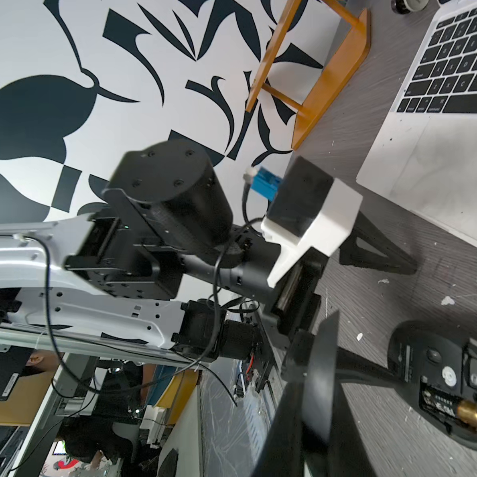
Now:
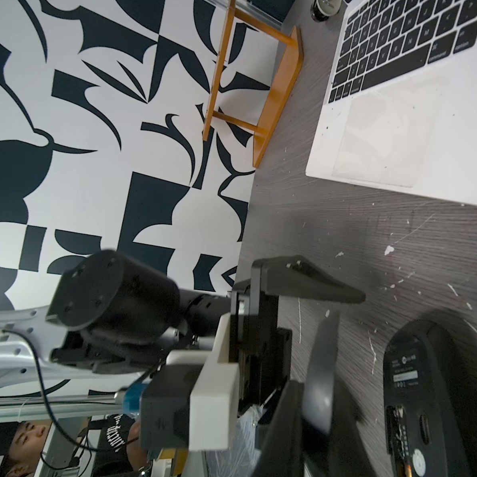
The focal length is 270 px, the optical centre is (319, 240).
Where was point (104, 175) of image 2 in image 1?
[142, 127]
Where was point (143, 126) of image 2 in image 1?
[188, 85]
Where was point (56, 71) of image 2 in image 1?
[110, 11]
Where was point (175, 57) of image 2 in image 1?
[231, 16]
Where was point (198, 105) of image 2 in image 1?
[246, 72]
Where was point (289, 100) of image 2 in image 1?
[345, 90]
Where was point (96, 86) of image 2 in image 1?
[148, 34]
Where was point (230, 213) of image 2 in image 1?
hidden
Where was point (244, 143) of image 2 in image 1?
[285, 121]
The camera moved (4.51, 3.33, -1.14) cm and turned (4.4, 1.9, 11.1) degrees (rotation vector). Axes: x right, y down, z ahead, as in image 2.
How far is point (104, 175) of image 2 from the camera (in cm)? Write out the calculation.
Match in image 1: (142, 127)
Lens distortion: small, but non-square pixels can throw off triangulation
Depth ≈ 64.4 cm
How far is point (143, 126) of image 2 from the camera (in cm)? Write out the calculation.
Match in image 1: (188, 85)
Lens distortion: small, but non-square pixels can throw off triangulation
Depth ≈ 67.0 cm
